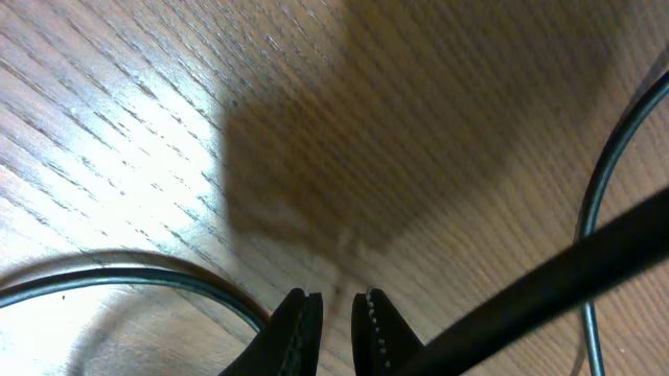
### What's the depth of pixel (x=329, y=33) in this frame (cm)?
8.7 cm

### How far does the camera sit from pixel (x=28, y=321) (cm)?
10.3 cm

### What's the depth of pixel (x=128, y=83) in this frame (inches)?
3.3 in

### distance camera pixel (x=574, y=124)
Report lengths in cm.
10.9 cm

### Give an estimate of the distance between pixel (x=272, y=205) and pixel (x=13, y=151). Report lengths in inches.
2.6 in

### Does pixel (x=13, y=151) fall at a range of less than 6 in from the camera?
yes

